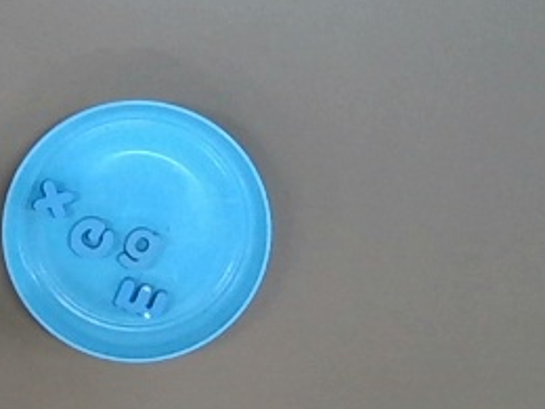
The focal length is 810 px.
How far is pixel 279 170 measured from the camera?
62.4cm

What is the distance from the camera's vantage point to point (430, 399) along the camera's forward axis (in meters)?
0.68

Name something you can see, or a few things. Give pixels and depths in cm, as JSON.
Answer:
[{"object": "blue plate", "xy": [185, 168], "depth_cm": 60.5}]

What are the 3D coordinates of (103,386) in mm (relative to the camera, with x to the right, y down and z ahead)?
(-134, 144, 632)

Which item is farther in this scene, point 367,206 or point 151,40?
point 367,206

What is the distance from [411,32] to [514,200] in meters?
0.15

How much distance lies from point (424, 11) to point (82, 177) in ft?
0.92

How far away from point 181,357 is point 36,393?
0.12m

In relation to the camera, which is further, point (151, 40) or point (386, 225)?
point (386, 225)

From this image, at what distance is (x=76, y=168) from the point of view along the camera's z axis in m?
0.59

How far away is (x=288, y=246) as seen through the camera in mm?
636

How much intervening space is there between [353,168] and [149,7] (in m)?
0.20

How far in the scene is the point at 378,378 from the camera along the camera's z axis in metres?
0.67

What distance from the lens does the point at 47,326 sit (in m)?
0.59

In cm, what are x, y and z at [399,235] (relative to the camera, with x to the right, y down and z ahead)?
(9.5, 2.4, 65.0)

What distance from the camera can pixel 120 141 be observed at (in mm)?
591

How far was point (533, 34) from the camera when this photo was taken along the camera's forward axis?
0.64 metres
